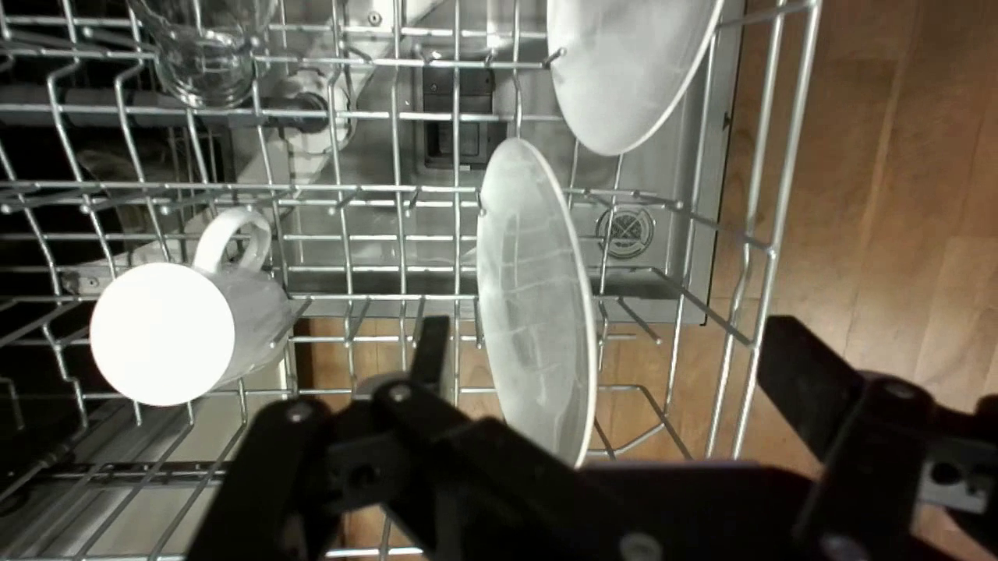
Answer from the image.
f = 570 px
| width across the white mug | 0.076 m |
